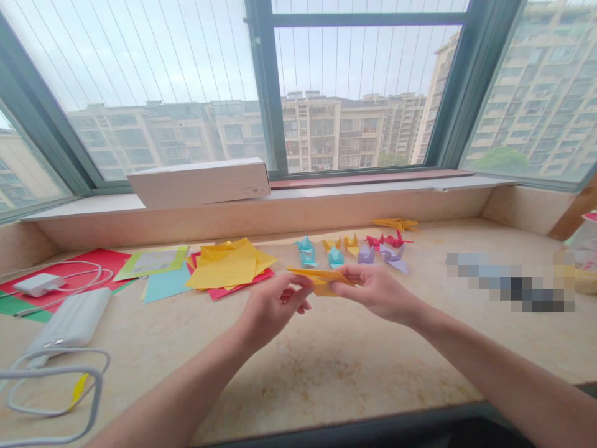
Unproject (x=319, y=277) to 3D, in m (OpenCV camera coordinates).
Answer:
(0.029, 0.102, 0.286)

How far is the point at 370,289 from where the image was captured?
0.844ft

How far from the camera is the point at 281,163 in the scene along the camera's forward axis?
780 millimetres

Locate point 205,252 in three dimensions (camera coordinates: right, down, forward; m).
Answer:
(-0.245, 0.100, 0.514)

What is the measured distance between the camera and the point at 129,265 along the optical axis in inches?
20.39

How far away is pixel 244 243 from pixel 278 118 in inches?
23.18

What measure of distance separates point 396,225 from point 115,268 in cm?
85.8

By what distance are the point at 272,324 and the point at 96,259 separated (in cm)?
65.7

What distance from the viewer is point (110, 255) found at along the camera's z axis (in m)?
0.591

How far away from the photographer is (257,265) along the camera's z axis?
1.589 ft

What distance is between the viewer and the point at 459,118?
792 millimetres

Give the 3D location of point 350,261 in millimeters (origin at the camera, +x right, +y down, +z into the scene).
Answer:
(136, 130, 525)

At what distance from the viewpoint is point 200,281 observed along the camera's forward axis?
1.427 feet

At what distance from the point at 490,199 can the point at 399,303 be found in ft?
2.591

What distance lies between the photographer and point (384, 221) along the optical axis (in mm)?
694

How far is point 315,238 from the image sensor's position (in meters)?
0.661

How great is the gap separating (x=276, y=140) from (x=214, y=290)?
687 mm
